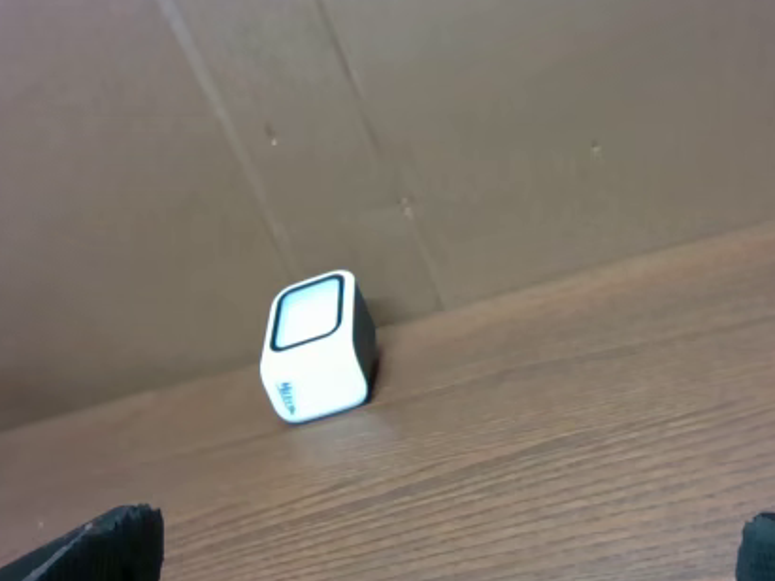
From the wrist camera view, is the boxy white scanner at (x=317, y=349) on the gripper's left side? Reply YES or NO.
YES
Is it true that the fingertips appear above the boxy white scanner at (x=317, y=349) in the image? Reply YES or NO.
NO
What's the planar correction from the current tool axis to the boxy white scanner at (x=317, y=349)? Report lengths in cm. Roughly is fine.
11 to the left and 17 down
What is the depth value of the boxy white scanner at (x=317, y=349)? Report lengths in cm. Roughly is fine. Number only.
52
